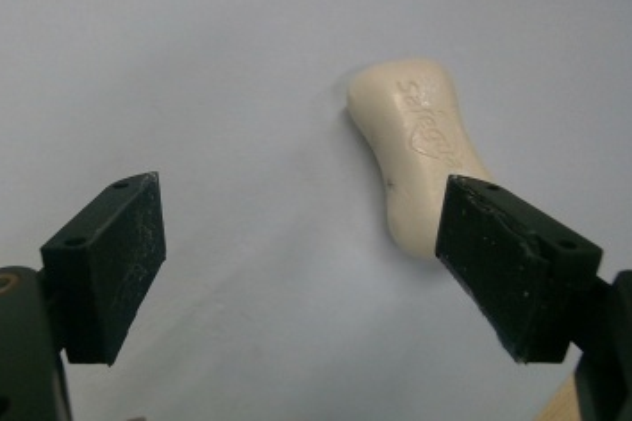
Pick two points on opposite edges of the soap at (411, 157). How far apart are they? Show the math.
Actual span ≈ 3.8 cm
Edges: (381, 169), (468, 138)
Span in the image = √((468 − 381)² + (169 − 138)²) = 92 px
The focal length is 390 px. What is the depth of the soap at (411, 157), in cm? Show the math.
Depth = focal length × actual span ÷ span in the image = 390 × 3.8 ÷ 92 = 16.1 cm
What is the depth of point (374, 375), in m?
0.162
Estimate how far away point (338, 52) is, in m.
0.211
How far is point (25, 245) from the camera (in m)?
0.168
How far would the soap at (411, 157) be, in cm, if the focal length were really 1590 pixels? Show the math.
Depth = focal length × actual span ÷ span in the image = 1590 × 3.8 ÷ 92 = 65.7 cm
